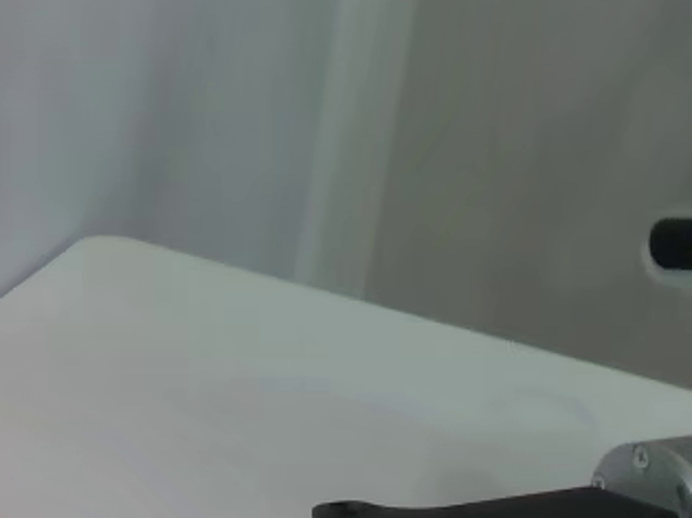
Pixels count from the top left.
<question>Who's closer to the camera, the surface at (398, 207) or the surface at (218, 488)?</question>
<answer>surface at (218, 488)</answer>
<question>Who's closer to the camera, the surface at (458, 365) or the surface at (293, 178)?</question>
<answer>surface at (458, 365)</answer>
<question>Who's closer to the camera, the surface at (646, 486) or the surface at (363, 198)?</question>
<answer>surface at (646, 486)</answer>
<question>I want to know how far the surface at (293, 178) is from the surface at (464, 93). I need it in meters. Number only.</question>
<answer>0.36</answer>
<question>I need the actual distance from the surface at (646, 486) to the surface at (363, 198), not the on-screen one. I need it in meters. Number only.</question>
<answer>1.06</answer>
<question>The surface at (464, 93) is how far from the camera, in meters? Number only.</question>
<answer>1.49</answer>
